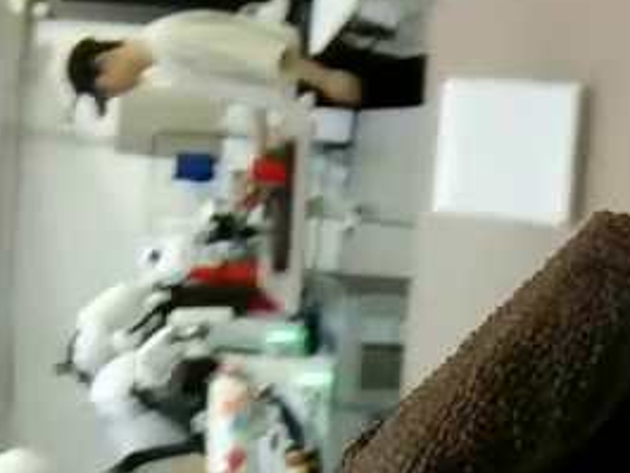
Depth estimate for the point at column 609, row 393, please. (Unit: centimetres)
Around 12.0 cm
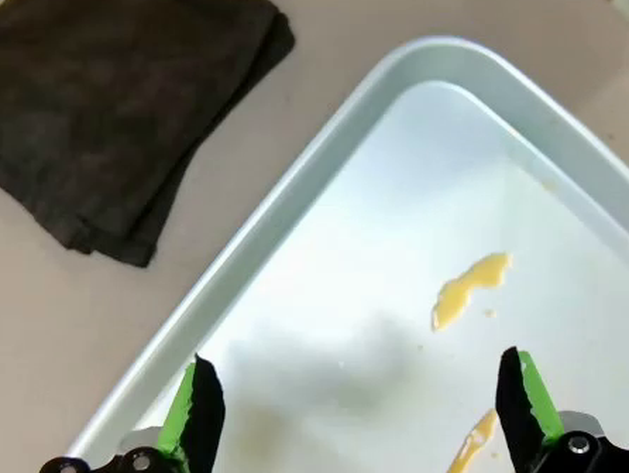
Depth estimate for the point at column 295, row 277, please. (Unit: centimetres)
Around 24.9 cm
